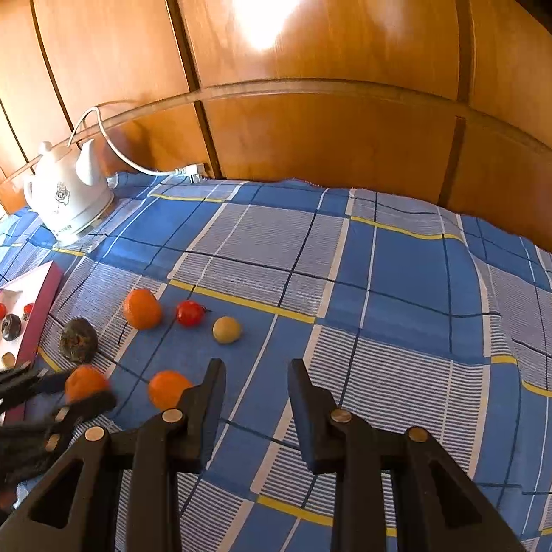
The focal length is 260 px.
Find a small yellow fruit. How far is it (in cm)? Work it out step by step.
Pixel: (227, 330)
Endpoints: (212, 330), (241, 330)
Size in pixels = 241 - 212 = 29 px
Real size ~ 2.5 cm
Depth = focal length * real size / size in pixels = 260 * 2.5 / 29 = 22.4 cm
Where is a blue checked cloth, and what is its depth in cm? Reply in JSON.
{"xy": [435, 319], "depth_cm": 20.7}
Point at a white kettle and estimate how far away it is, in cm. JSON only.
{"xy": [69, 192], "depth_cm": 33.1}
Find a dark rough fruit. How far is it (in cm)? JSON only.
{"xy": [78, 344], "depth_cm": 22.0}
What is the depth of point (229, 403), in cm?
19.6
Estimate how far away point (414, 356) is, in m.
0.192
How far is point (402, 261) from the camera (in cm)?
25.3
